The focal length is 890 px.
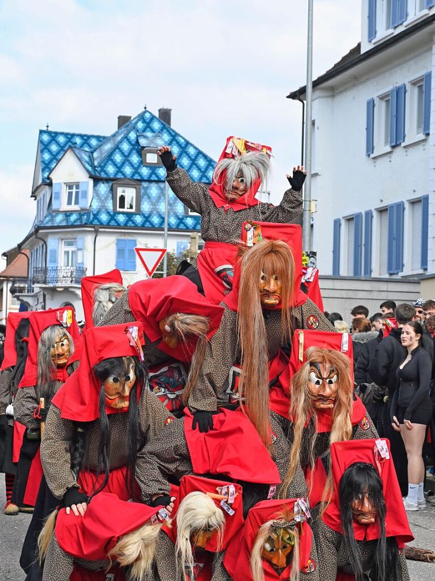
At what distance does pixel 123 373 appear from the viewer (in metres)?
4.86

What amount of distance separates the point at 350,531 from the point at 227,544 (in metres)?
0.67

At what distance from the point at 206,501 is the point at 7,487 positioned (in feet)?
16.8

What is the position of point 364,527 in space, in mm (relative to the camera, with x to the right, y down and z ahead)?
(813, 1305, 4902)

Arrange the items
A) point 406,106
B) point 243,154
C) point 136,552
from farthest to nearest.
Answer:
point 406,106 → point 243,154 → point 136,552

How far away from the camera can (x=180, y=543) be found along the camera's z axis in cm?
465

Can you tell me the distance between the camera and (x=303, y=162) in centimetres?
1827

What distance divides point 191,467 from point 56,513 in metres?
0.79

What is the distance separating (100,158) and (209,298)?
42505 millimetres

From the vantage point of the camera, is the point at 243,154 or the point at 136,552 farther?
the point at 243,154

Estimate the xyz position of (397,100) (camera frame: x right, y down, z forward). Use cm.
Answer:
(434, -456, 2141)

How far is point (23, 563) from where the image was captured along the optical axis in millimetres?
5730

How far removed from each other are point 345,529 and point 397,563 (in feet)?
1.24

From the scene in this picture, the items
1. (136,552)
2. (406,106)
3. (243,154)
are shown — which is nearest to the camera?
(136,552)

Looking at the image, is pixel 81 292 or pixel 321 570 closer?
pixel 321 570

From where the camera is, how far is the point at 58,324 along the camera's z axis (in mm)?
7328

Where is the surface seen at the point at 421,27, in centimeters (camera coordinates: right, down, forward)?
(454, -584, 1975)

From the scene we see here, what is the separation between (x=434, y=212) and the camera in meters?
19.8

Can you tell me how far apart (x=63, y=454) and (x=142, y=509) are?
0.57 metres

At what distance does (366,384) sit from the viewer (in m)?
10.2

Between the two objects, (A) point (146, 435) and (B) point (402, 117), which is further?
(B) point (402, 117)

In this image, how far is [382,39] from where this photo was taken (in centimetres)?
2228

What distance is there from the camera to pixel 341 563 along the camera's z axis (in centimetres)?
491
